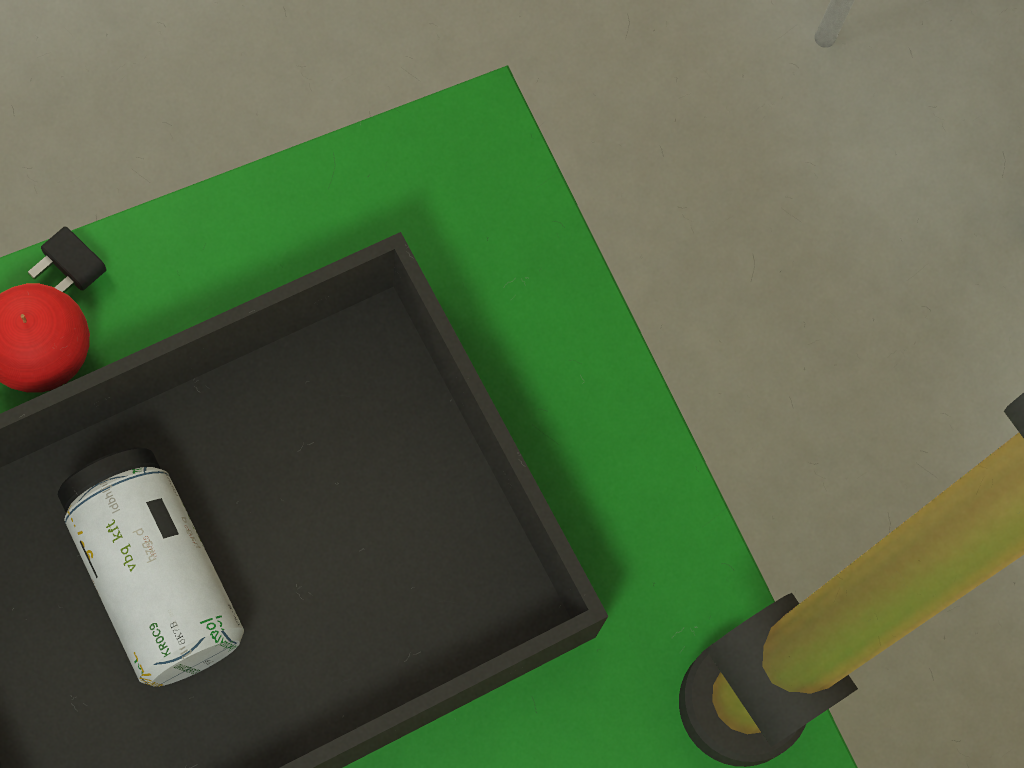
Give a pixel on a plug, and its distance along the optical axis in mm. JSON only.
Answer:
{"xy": [69, 261], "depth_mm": 1353}

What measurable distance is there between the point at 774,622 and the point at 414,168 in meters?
0.463

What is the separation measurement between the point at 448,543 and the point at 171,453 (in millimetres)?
203

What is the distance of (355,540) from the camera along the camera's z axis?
4.328ft

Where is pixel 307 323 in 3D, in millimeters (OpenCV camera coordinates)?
(-145, -43, 1360)

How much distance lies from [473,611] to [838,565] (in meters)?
1.090

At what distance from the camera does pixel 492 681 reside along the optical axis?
4.106ft

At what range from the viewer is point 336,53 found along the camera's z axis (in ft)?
8.135

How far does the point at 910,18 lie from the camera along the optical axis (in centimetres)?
255.4

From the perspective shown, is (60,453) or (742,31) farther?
(742,31)

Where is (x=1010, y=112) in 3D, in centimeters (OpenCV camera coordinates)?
(65.7, -35.8, 252.1)

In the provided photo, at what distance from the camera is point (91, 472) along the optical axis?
1249mm

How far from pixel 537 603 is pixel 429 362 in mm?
189

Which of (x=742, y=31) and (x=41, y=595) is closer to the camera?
(x=41, y=595)

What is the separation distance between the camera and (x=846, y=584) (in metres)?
1.058

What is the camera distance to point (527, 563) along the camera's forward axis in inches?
52.07

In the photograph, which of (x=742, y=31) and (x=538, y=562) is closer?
(x=538, y=562)

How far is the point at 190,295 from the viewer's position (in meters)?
1.369
